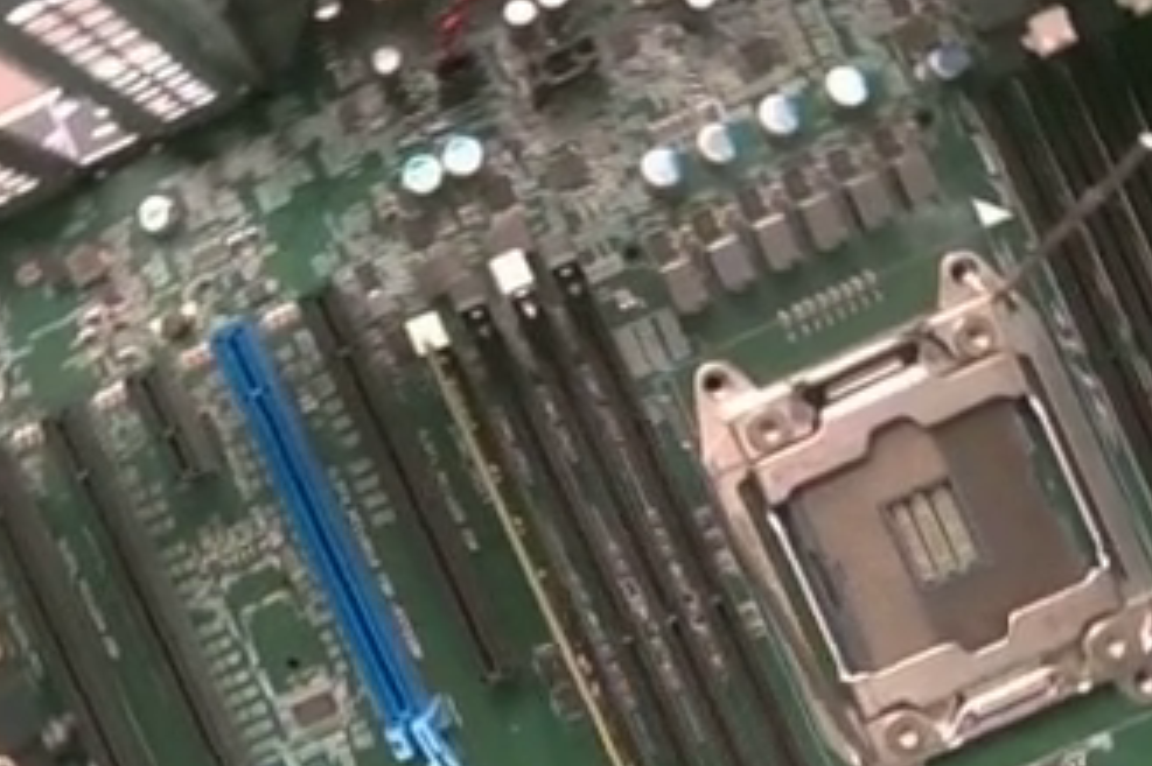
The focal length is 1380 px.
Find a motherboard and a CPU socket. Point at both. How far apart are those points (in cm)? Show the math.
Motherboard: pixel (726, 403), depth ≈ 29.0 cm
CPU socket: pixel (919, 498), depth ≈ 28.9 cm
Gap across the image ≈ 4.5 cm
Depth gap = 29.0 - 28.9 = 0.1 cm
Total distance = sqrt(gap across the image^2 + depth gap^2) = sqrt(4.5^2 + 0.1^2) = 4.5 cm
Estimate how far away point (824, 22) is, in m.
0.289
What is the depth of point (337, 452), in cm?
29.8
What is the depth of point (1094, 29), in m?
0.267
